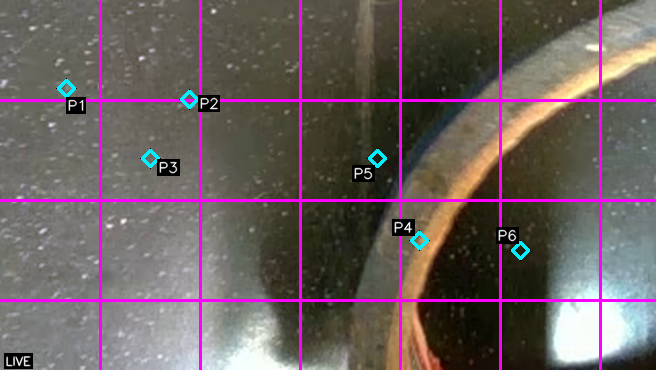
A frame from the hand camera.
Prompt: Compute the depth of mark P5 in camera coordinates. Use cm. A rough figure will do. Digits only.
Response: 13

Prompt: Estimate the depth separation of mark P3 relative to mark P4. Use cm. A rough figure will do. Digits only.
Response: 6

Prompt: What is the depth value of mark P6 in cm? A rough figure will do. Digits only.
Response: 12

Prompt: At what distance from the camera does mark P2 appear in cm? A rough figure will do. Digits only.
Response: 14

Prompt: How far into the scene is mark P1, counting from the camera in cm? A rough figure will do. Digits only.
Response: 14

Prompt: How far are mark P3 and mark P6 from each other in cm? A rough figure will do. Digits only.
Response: 8

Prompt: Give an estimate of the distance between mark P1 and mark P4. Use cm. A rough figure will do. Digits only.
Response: 9

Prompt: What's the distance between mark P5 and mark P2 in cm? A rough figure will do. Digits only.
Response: 4

